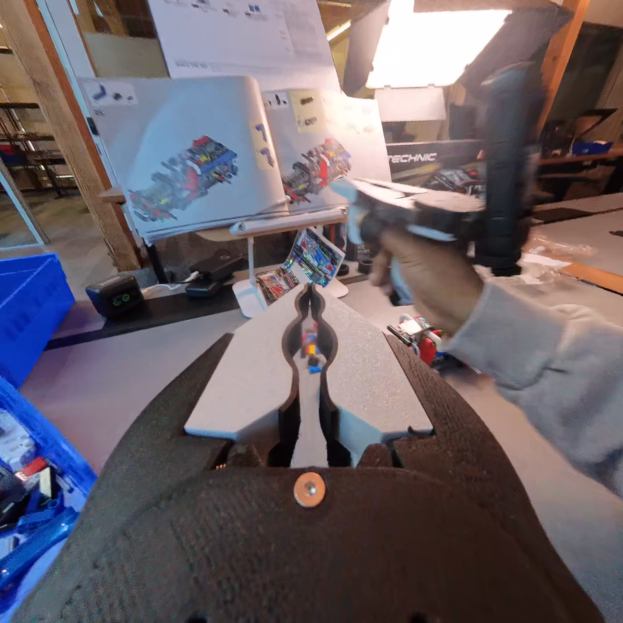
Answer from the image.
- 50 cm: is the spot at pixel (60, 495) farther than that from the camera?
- no
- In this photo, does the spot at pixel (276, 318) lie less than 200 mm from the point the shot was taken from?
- yes
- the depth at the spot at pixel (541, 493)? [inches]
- 9.5 in
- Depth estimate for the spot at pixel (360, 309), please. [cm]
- 50.3 cm
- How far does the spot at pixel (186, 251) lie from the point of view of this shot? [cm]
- 273.7 cm
